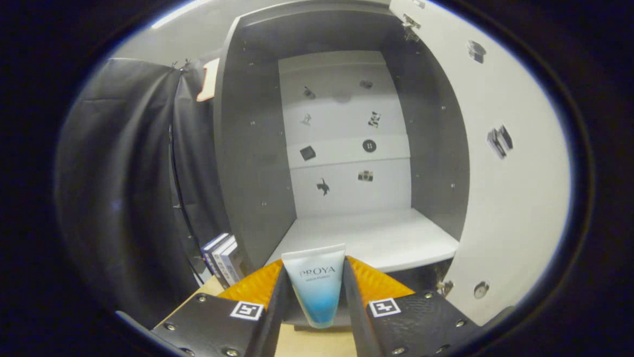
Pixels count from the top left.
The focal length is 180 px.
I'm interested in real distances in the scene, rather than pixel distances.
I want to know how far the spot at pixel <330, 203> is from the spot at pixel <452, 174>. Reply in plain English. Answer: ~13.3 inches
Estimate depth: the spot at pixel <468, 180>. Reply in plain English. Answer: Somewhere near 8.2 inches.
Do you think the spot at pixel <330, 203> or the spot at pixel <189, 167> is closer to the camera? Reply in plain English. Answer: the spot at pixel <330, 203>
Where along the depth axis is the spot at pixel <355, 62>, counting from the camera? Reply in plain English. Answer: Looks like 17.5 inches.
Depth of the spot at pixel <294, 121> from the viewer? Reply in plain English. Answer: Somewhere near 19.1 inches.
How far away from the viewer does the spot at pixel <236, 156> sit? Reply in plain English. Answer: 9.5 inches from the camera.
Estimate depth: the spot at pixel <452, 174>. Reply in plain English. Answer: Estimated at 10.2 inches.
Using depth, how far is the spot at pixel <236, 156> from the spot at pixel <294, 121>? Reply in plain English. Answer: Approximately 11.5 inches.
